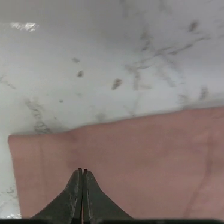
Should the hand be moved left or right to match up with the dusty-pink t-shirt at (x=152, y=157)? right
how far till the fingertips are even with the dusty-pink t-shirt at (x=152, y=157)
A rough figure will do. 6 centimeters
